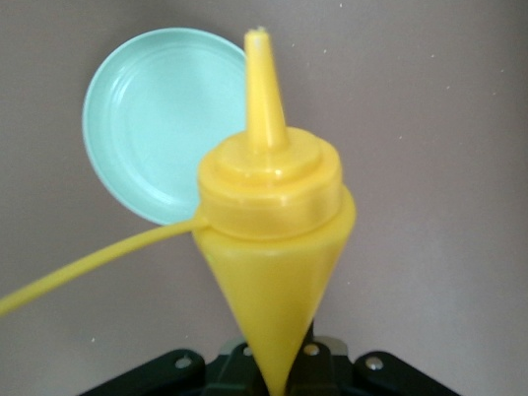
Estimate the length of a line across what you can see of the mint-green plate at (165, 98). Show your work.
Actual size ~ 19.1 cm
Edges: (113, 195), (209, 33)
Apparent size = sqrt((209 - 113)**2 + (195 - 33)**2) = 188 px
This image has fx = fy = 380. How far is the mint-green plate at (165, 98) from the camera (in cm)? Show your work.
Depth = focal length * actual size / apparent size = 380 * 19.1 / 188 = 38.6 cm
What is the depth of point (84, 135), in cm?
37.7
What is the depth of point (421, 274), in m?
0.456
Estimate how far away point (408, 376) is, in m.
0.104
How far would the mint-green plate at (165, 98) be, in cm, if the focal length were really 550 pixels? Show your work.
Depth = focal length * actual size / apparent size = 550 * 19.1 / 188 = 55.9 cm
